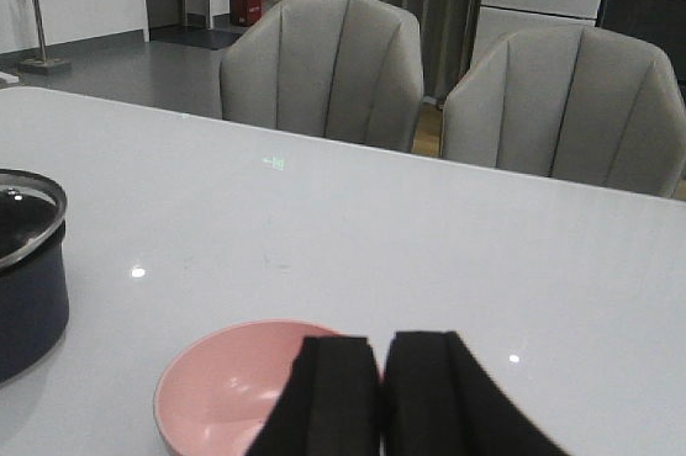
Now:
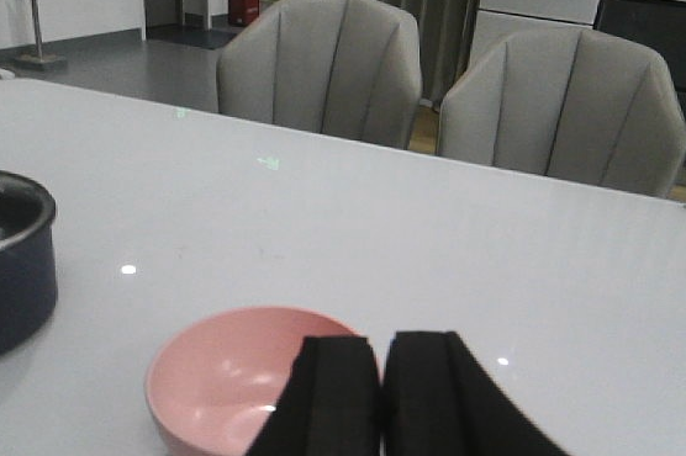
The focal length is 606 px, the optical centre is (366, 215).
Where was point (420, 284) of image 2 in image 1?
[425, 291]
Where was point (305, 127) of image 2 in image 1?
[308, 131]
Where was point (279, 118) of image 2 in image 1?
[282, 121]
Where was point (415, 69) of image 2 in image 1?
[417, 69]
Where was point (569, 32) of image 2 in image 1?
[571, 29]
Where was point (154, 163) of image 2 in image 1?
[159, 171]
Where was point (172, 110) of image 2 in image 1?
[175, 116]
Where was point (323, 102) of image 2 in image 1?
[326, 104]
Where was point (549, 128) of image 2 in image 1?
[553, 127]
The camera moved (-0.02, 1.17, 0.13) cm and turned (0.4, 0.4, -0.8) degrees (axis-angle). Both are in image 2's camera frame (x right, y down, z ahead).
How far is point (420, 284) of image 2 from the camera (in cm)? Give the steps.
Match in image 1: (425, 291)
Lens distortion: small
Without the rotation = (425, 291) rotated by (-0.4, -0.4, 0.8) degrees = (420, 296)
Shift in y = 296 - 284 = 12 px
Pixels from centre = 296 - 215 = 81 px
Depth = (focal length * move down - pixels from centre * move ahead) / shift = (606 * 1.17 - 81 * 0.13) / 12 = (709.02 - 10.53) / 12 = 698.49 / 12 = 58.2 cm
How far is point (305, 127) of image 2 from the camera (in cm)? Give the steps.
Match in image 1: (308, 131)
Lens distortion: small
Without the rotation = (308, 131) rotated by (-0.4, -0.4, 0.8) degrees = (305, 134)
Shift in y = 134 - 127 = 7 px, too small to triangulate
Depth ≈ 145.8 cm
